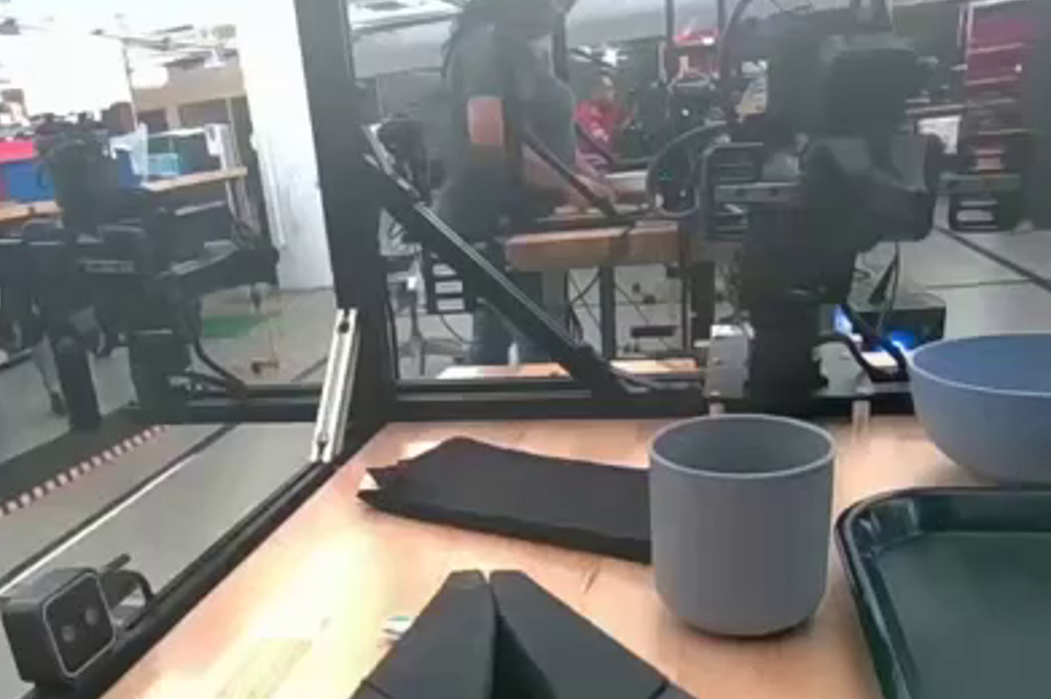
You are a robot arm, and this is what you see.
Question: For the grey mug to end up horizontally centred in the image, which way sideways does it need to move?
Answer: left

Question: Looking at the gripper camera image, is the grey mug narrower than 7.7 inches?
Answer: yes

